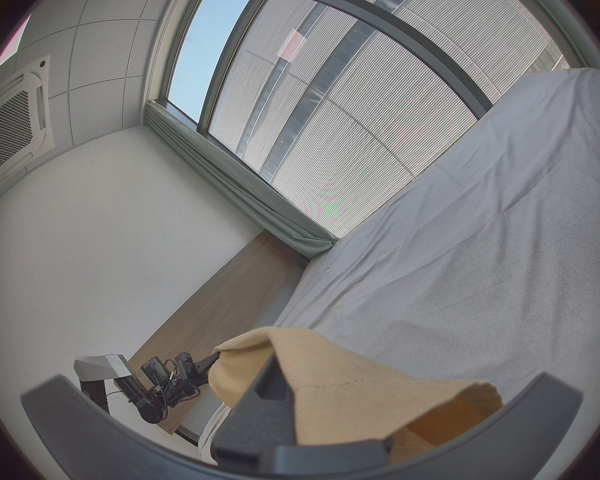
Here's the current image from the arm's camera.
**i need the depth for the surface at column 277, row 96
Use cm. Leave out the unit.**
101.9

**How far does the camera sit from the surface at column 359, row 231, in cm? Leave out the unit.**
102.8

**Using depth, how far is the surface at column 447, row 179 from the surface at column 359, row 231, in cm? Leave out the unit.**
57.5

**Tell me how far into the scene the surface at column 261, row 302 sits, measured from the camera. Use cm. Leave out the unit.**
110.7

